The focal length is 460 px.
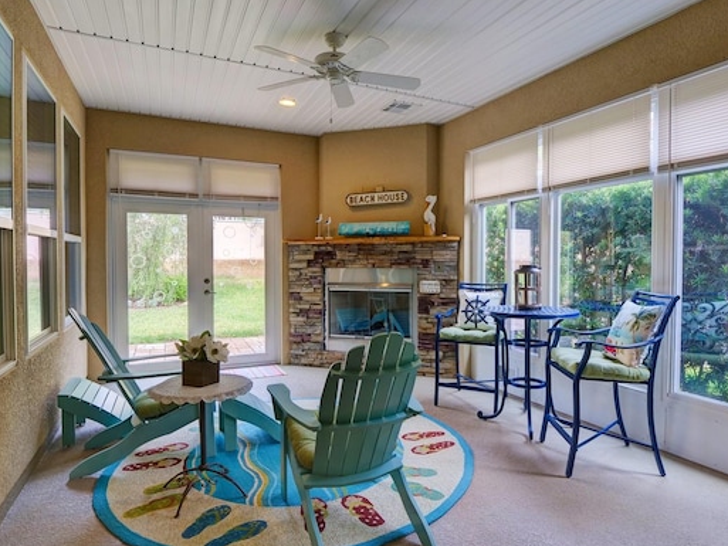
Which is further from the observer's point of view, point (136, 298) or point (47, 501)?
point (136, 298)

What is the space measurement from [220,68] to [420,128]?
2313 mm

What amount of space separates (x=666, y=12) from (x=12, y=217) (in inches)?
159

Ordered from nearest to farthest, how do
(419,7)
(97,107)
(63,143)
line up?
(419,7) < (63,143) < (97,107)

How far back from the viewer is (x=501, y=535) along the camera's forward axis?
2.09m

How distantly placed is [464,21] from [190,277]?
384 centimetres

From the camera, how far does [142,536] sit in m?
2.14

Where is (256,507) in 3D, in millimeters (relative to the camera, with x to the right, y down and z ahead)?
(-547, 1196, 2375)

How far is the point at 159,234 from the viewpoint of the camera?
202 inches

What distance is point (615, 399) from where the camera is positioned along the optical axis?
3012 millimetres

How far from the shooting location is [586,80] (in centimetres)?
344

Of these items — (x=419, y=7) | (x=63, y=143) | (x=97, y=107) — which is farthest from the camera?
(x=97, y=107)

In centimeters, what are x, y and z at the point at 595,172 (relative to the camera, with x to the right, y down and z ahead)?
(177, -77, 341)

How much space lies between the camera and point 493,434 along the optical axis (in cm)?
332

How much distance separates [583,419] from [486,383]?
3.73ft

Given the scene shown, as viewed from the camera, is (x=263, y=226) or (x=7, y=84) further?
(x=263, y=226)

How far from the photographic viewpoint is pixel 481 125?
4604 millimetres

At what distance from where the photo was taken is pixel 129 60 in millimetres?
3628

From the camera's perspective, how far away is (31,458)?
281cm

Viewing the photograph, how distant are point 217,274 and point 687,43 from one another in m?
4.75

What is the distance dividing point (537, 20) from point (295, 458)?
2987 millimetres

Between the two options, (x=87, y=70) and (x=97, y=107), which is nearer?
(x=87, y=70)

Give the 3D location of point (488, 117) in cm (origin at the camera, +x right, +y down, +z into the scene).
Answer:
(125, -156, 450)
